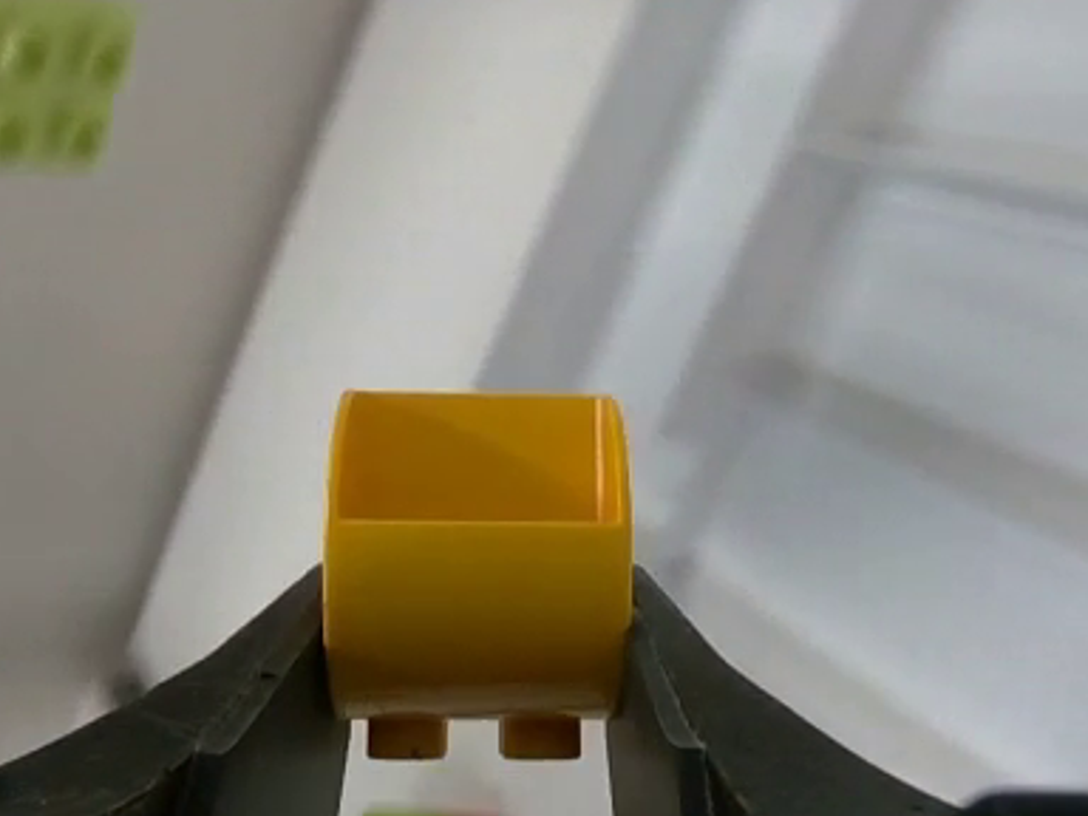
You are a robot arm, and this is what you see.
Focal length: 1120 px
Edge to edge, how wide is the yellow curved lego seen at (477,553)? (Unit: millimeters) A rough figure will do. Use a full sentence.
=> A gripper closing on the yellow curved lego seen at (477,553) needs an opening of about 31 millimetres.
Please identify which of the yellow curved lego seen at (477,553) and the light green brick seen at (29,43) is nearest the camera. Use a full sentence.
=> In the depth comparison of the yellow curved lego seen at (477,553) and the light green brick seen at (29,43), the closer one is the yellow curved lego.
